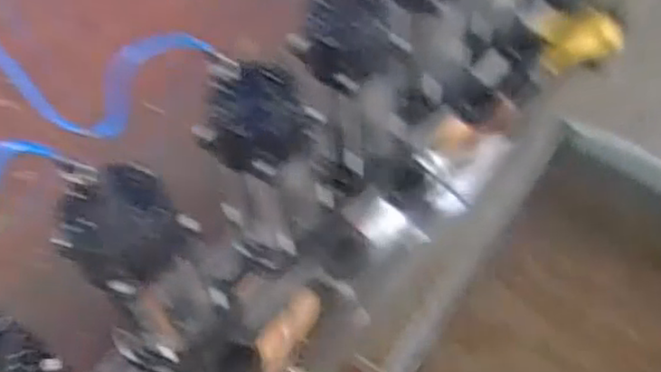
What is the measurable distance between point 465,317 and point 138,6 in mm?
626

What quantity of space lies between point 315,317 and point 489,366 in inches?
9.04

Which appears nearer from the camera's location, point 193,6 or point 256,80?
point 256,80

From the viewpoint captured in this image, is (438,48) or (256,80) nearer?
(256,80)

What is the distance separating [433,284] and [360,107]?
0.212 metres

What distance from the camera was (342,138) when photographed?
74.3cm

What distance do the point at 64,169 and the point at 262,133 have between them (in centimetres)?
16.4

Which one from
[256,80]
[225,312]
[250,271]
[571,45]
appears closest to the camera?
[256,80]

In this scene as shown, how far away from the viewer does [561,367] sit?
2.572 feet

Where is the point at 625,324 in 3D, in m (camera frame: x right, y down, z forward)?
(0.352, 0.165, 0.793)

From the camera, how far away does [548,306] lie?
32.04 inches

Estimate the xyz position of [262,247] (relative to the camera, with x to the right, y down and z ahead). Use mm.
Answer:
(-74, 68, 740)

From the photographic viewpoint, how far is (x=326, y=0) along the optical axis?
0.662m

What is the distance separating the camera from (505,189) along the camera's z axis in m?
0.811

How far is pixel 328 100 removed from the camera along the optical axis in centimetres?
71.6

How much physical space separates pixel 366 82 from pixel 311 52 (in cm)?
7.0

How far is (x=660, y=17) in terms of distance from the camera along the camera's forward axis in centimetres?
169.6

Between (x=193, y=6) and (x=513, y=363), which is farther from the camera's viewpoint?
(x=193, y=6)

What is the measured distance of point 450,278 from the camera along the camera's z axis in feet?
2.522

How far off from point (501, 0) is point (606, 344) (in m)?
0.445

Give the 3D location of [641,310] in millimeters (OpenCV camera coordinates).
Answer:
(372, 148, 794)

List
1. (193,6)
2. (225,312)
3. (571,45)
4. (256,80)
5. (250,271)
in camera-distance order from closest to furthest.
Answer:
(256,80) < (225,312) < (250,271) < (193,6) < (571,45)

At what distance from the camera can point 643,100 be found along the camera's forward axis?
1.791 meters
